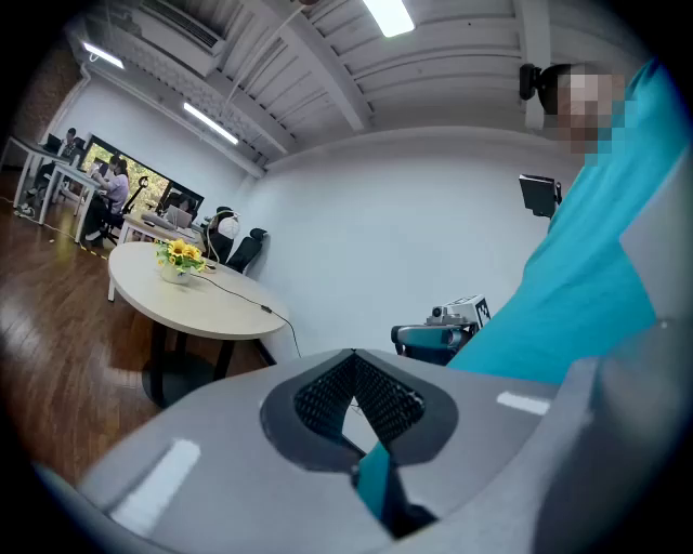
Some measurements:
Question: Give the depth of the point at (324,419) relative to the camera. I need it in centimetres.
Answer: 6.9 cm

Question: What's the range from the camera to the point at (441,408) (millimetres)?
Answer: 44 mm

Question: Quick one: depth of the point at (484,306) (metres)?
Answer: 0.251 m

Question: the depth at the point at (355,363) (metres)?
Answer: 0.095 m

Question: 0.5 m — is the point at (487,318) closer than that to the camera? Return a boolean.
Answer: true

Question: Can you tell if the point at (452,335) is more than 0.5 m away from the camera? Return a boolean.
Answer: false

